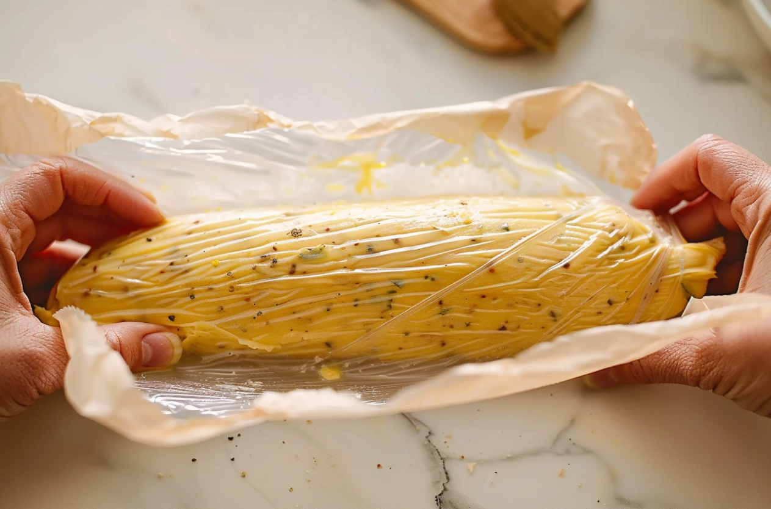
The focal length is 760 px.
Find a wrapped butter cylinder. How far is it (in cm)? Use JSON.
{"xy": [394, 275], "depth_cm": 30.8}
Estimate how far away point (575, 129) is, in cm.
37.6
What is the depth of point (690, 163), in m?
0.336
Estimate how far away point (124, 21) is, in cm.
41.8
